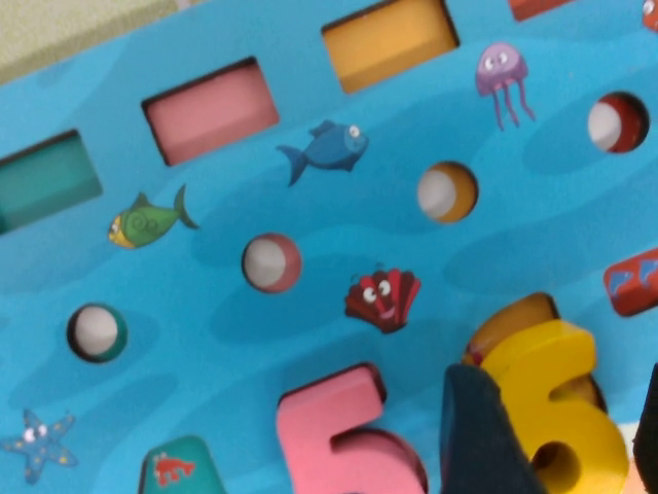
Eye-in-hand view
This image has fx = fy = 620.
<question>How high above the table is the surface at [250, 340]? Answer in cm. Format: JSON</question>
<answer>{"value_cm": 0.0}</answer>
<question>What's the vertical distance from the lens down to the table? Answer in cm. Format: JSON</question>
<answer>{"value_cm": 13.3}</answer>
